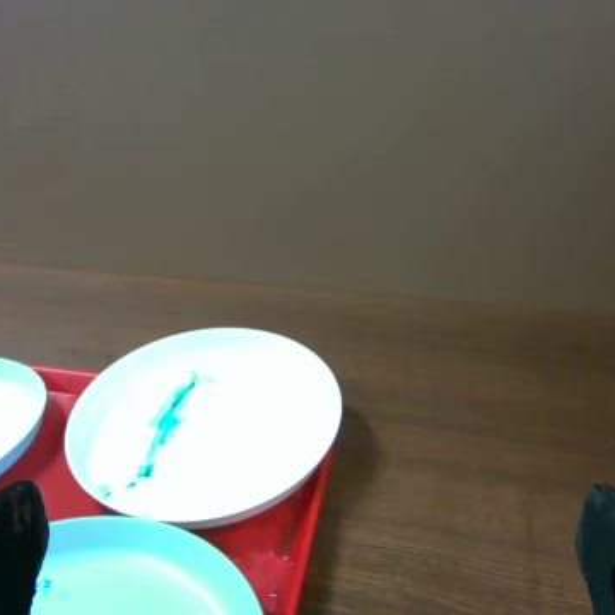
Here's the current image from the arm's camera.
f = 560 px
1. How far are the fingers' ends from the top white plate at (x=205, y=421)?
31.0 cm.
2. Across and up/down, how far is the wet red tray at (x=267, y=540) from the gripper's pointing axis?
Move the gripper 2.6 cm left and 17.8 cm down.
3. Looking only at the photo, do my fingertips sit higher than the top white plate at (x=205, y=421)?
No.
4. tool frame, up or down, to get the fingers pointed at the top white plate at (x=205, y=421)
Move the gripper down.
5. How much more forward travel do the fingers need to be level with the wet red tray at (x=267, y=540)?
Estimated 15.5 cm.
